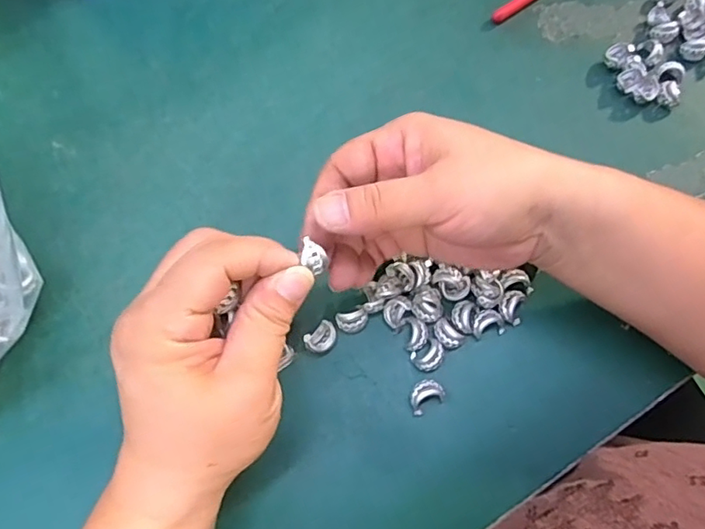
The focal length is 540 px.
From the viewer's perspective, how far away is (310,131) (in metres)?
0.347

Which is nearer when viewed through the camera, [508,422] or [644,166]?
[508,422]

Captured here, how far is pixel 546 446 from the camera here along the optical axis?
28.5 centimetres

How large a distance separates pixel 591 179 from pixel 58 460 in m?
0.297

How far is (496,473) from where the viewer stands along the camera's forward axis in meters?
0.280

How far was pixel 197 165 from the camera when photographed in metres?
0.342

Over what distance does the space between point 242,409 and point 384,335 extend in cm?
11.0

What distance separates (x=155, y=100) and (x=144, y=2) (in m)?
0.084

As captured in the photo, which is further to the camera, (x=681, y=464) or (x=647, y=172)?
(x=647, y=172)

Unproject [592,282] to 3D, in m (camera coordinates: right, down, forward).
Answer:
(0.114, 0.008, 0.253)

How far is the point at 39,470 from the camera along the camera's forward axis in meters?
0.294

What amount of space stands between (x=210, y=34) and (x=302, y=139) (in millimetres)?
107

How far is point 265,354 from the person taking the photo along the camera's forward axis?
21.9 centimetres

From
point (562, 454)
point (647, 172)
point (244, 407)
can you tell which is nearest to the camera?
point (244, 407)

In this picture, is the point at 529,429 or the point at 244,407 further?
the point at 529,429

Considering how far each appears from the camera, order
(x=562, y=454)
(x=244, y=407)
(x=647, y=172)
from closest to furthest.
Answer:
(x=244, y=407) < (x=562, y=454) < (x=647, y=172)

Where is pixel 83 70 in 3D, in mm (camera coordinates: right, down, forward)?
(-178, -129, 367)

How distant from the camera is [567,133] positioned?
0.341 meters

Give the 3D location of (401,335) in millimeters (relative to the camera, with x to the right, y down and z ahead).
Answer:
(28, 39, 302)

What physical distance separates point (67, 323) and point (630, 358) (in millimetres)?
314

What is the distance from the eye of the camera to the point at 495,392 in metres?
0.293

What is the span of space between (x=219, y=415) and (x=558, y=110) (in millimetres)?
279

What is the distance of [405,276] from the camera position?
308mm
